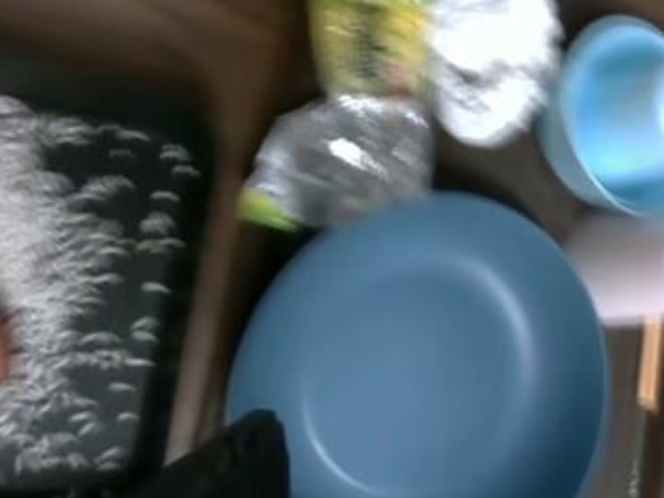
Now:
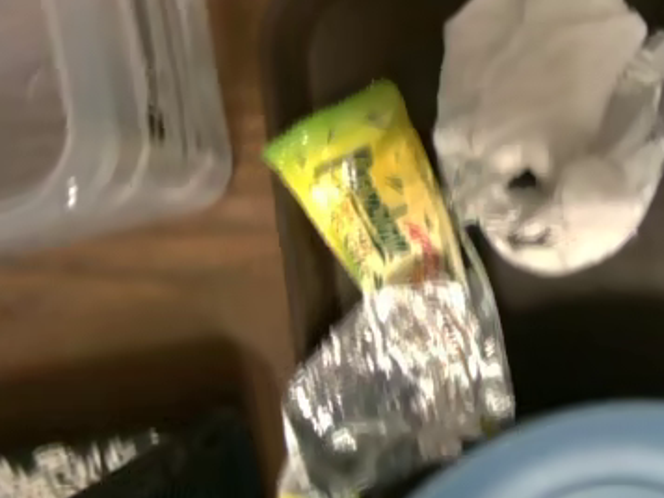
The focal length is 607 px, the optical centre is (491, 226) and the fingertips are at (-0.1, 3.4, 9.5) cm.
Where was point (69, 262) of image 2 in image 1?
out of view
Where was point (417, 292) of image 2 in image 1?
[393, 105]
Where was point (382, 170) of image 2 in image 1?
[388, 24]
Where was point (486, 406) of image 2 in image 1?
[413, 191]
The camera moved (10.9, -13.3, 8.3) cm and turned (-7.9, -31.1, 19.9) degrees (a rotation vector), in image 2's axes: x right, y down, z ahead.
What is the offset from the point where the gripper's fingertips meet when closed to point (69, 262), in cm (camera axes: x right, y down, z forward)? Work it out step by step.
In image 1: out of view, so can't triangulate
Depth ≈ 23.8 cm
Right of the camera ≈ -16.8 cm
Down from the camera ≈ 1.4 cm
Offset = (right, down, depth) - fingertips = (-16.8, 1.4, 23.8) - (-0.1, 3.4, 9.5) = (-16.7, -2.0, 14.3) cm
Between the fingers? no
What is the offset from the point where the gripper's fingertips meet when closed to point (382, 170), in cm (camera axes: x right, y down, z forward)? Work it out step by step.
In image 1: (388, 24)
Lens distortion: small
Without the rotation = (388, 24) rotated by (7.9, 31.1, -19.9) degrees = (639, -89)
Parallax in y = -89 - 170 = -259 px
Pixels from centre = -89 - 226 = -315 px
Depth = (focal length × move down - pixels from centre × move ahead) / parallax = (607 × (-13.3) - (-315) × 8.3) / (-259) = (-8073.1 - (-2614.5)) / (-259) = -5458.6 / (-259) = 21.1 cm
Right of the camera = (x - centre x) × depth / focal length = (382 - 491) × 21.1 / 607 = -3.8 cm
Down from the camera = (y - centre y) × depth / focal length = (170 - 226) × 21.1 / 607 = -1.9 cm
Offset = (right, down, depth) - fingertips = (-3.8, -1.9, 21.1) - (-0.1, 3.4, 9.5) = (-3.7, -5.3, 11.6) cm
Between the fingers? no
